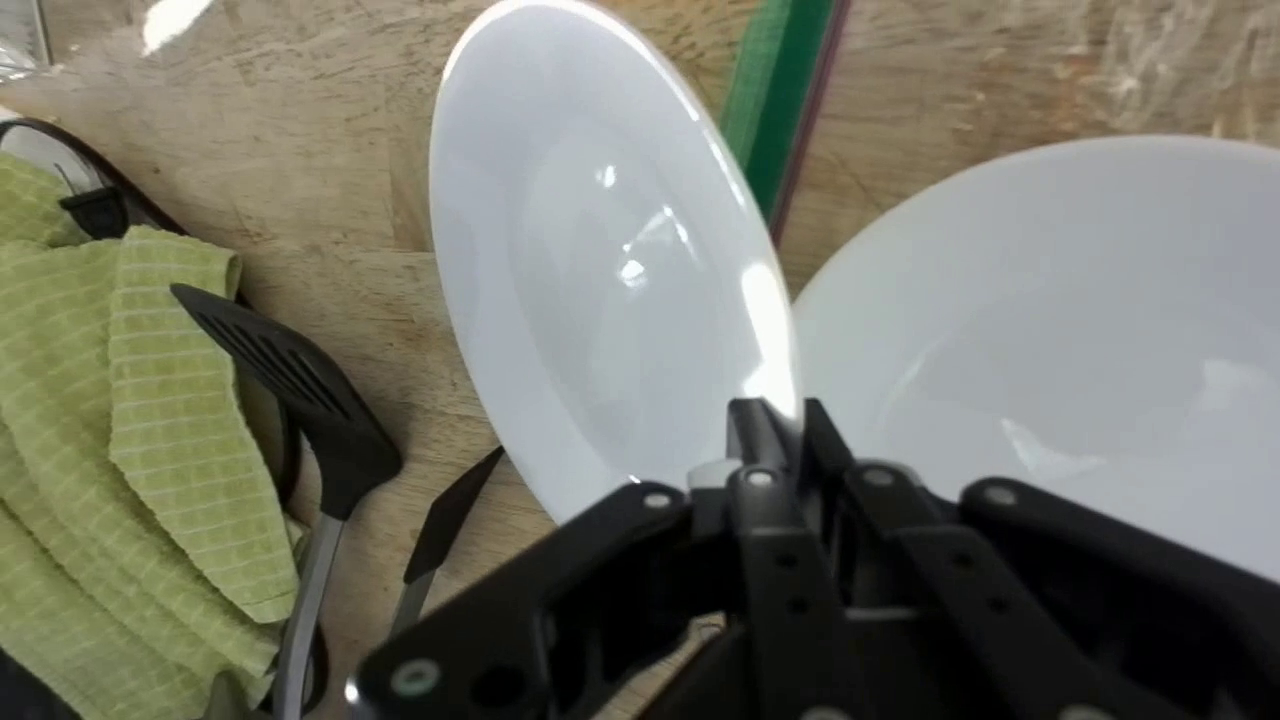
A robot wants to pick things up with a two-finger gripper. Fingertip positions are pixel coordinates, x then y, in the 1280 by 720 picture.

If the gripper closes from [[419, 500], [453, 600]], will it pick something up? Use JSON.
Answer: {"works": false, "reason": "slips"}

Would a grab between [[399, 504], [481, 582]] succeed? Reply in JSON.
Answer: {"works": true}

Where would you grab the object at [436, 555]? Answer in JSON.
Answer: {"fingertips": [[412, 510], [470, 566]]}

